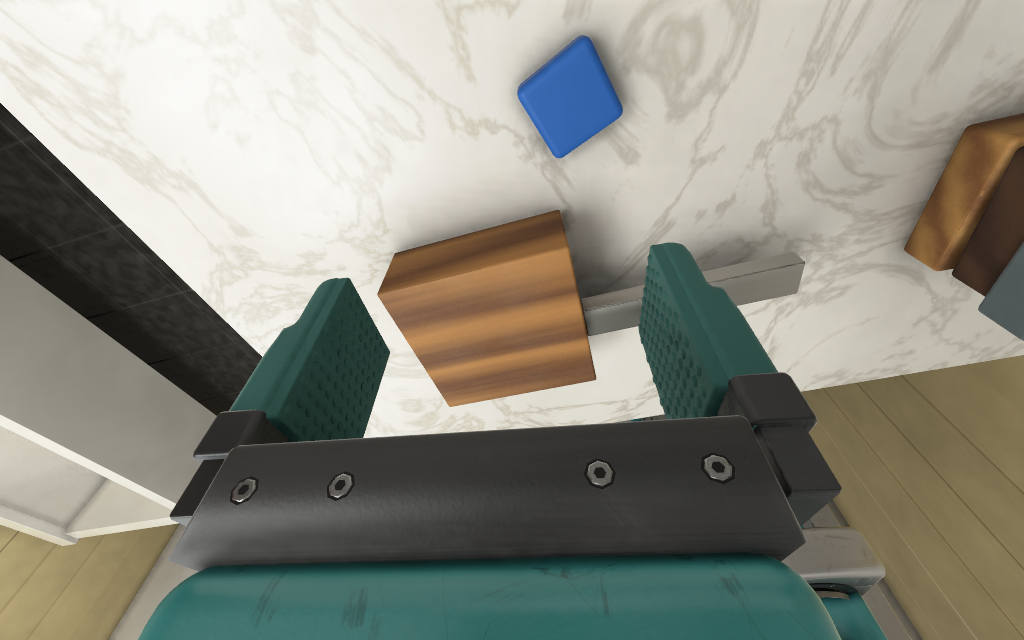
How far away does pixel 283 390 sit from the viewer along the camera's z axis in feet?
0.299

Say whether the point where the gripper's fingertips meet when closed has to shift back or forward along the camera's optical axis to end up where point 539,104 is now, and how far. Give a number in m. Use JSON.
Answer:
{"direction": "forward", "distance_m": 0.097}

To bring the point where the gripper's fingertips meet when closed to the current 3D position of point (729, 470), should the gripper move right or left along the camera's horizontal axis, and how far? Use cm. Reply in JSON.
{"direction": "right", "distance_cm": 3.6}

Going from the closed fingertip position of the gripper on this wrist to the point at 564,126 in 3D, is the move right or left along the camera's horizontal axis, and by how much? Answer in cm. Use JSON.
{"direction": "right", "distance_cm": 3.6}

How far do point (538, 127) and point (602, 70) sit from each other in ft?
0.153

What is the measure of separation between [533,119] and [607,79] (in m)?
0.048

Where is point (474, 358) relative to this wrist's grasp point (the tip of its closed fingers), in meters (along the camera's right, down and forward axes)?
(-0.028, 0.037, 0.183)

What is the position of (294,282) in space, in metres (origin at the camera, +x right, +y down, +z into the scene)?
(-0.191, -0.033, 0.333)

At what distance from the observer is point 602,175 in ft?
0.901

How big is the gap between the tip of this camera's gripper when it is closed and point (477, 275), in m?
0.134

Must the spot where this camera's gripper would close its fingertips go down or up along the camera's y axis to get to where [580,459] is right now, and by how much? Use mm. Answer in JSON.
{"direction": "down", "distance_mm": 28}

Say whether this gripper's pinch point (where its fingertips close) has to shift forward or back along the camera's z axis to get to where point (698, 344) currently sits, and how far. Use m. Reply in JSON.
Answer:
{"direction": "back", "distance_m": 0.047}

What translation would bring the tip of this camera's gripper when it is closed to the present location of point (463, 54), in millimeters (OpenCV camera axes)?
(-26, -154, 96)

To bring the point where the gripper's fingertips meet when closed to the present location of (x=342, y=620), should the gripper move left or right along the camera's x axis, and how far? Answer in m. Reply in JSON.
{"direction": "left", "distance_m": 0.019}

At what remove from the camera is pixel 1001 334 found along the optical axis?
38.3 centimetres

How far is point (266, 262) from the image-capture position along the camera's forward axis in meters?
0.320

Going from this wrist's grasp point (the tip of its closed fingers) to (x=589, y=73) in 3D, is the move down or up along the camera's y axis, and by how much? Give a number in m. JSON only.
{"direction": "up", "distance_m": 0.137}

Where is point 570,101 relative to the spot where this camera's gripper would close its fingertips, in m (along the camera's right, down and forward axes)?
(0.038, -0.126, 0.096)

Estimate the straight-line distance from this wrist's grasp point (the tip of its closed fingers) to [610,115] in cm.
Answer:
17.0

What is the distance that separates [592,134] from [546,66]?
0.048m
